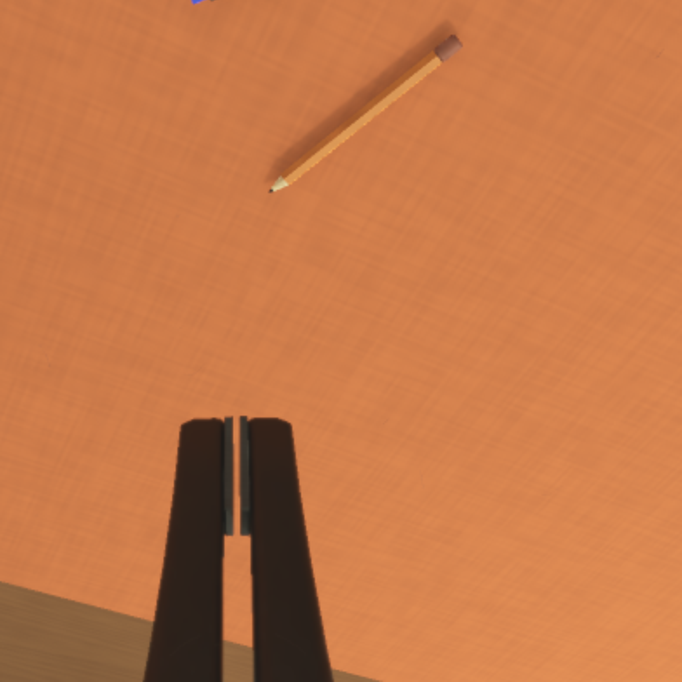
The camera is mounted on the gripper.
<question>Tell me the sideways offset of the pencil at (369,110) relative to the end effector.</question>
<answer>63mm to the right.</answer>
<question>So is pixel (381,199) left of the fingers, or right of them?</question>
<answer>Right.</answer>
